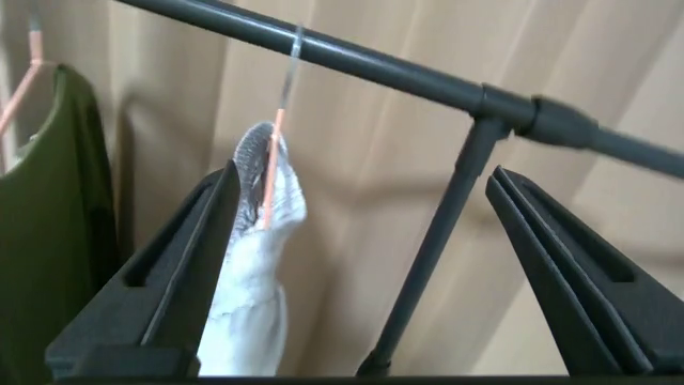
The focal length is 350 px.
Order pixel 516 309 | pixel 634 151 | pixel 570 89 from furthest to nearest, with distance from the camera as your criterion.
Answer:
pixel 516 309
pixel 570 89
pixel 634 151

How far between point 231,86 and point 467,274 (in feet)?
1.530

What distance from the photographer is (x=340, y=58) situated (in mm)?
257

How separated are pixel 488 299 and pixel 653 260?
0.269m

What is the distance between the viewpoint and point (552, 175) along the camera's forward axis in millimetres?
491

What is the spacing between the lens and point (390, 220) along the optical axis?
0.545 m

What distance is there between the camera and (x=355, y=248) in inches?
22.49

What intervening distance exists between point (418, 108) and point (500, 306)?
0.386 metres

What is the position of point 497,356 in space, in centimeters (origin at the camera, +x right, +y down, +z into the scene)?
(30.5, 31.1, 67.0)

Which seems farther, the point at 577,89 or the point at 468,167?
the point at 577,89

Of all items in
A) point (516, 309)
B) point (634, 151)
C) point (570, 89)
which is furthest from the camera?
point (516, 309)

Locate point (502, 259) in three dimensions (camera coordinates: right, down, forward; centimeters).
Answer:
(26.5, 10.4, 56.6)

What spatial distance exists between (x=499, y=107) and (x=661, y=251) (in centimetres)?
51.5

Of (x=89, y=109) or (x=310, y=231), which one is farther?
(x=310, y=231)

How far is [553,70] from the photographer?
42.9 centimetres

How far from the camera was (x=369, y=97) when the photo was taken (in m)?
0.450

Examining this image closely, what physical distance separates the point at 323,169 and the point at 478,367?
0.505 metres

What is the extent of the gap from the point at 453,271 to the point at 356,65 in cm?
42.5

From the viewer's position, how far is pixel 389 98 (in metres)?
0.451

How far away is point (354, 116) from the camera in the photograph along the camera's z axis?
1.519 ft

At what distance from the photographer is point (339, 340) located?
672 millimetres

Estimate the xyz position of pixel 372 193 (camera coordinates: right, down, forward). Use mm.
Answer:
(49, -4, 524)
